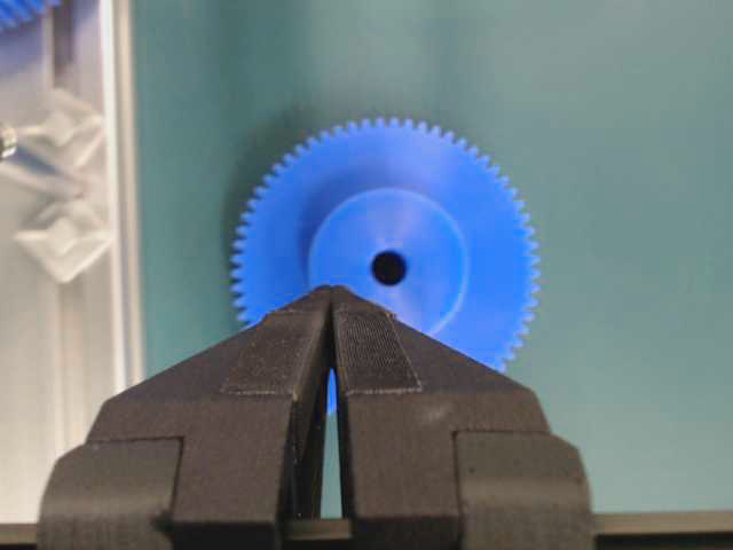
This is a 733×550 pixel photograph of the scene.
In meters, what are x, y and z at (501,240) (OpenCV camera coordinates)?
(0.051, -0.010, 0.250)

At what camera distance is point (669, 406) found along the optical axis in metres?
0.26

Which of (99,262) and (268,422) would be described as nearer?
(268,422)

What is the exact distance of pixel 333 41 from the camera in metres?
0.27

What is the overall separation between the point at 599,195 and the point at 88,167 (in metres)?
0.18

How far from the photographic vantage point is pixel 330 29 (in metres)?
0.27

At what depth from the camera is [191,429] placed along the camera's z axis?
0.294 ft

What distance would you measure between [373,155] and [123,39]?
0.10 metres

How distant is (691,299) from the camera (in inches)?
10.50

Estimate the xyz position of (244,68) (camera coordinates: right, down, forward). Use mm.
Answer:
(-40, -74, 268)

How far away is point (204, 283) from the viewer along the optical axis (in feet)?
0.86

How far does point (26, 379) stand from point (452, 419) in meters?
0.18

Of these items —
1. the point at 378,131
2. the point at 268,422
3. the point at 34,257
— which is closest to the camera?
the point at 268,422

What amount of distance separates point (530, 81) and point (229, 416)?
0.22 meters

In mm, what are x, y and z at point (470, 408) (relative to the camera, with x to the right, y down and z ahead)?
(15, 18, 93)

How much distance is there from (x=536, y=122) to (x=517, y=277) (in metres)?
0.06

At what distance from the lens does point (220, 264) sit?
0.863 feet

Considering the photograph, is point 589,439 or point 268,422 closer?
point 268,422

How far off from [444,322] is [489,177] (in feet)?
0.18

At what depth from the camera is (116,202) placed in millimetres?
238

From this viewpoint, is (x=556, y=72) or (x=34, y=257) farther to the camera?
(x=556, y=72)

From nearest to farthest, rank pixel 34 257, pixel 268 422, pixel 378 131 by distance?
1. pixel 268 422
2. pixel 34 257
3. pixel 378 131

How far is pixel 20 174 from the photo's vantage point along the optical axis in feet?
0.65
